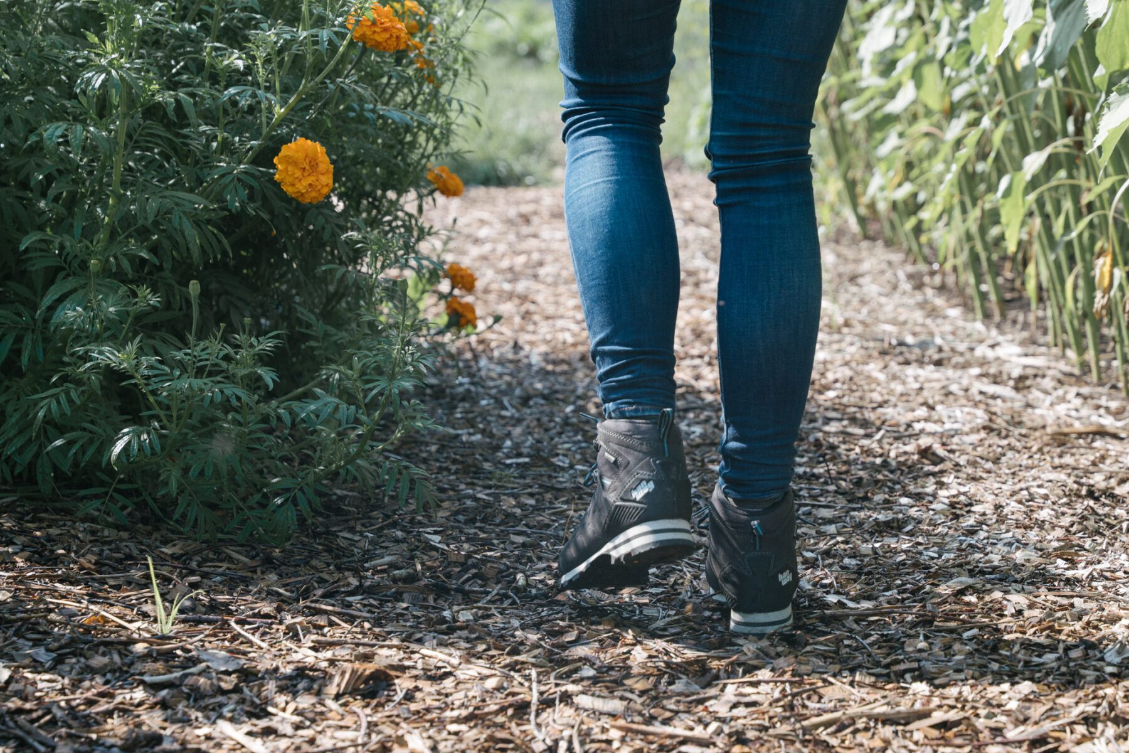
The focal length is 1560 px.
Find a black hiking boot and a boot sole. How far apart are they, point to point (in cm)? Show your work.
Black hiking boot: pixel (631, 506), depth: about 152.1 cm
Boot sole: pixel (641, 546), depth: about 150.3 cm
Offset across the image: about 3.9 cm
Depth offset = 152.1 - 150.3 = 1.8 cm
Straight-line distance = sqrt(offset across the image^2 + depth offset^2) = sqrt(3.9^2 + 1.8^2) = 4.3 cm
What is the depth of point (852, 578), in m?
1.722
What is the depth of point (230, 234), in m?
1.839
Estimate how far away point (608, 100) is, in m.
1.536
